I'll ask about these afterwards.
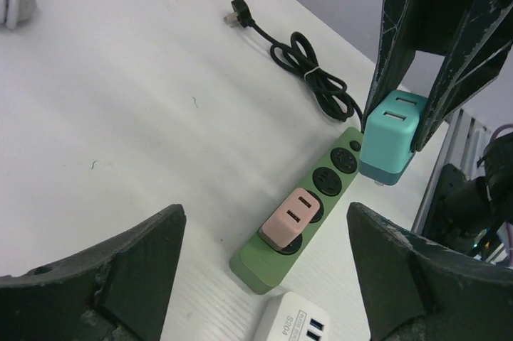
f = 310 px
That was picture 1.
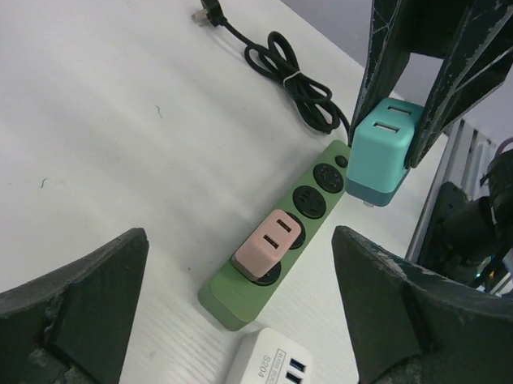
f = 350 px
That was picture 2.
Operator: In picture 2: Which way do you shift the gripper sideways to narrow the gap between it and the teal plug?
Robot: Right.
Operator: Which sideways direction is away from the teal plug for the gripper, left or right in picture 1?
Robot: Left.
